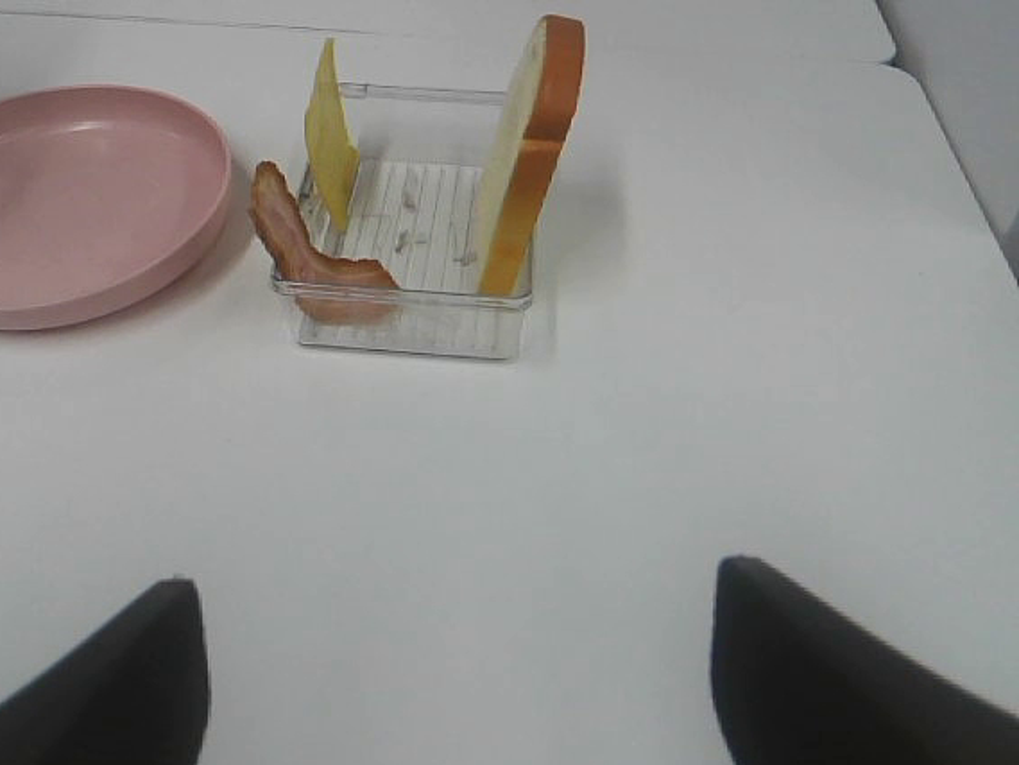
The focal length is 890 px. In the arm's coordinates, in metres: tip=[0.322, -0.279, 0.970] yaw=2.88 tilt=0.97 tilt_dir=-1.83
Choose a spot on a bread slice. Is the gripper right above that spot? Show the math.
Bread slice: at (543, 90)
Spot straight below the gripper: below the image
Offset right in the image ~ 0.050 m
Offset up in the image ~ 0.307 m
Image right, in the arm's axes = (cos(yaw), sin(yaw)) = (cos(2.88), sin(2.88)) = (-0.966, 0.259)
Image up, in the arm's axes = (-sin(yaw), cos(yaw)) = (-0.259, -0.966)
Move = offset right * image right + offset up * image up = 0.050 * (-0.966, 0.259) + 0.307 * (-0.259, -0.966) = (-0.128, -0.284) m
Goal = tip + move = (0.322, -0.279) + (-0.128, -0.284) = (0.194, -0.563) m
Length of the move = sqrt((-0.128)**2 + (-0.284)**2) = 0.312 m
Lined up (within 0.02 m)? 0.312 >= 0.02, so no
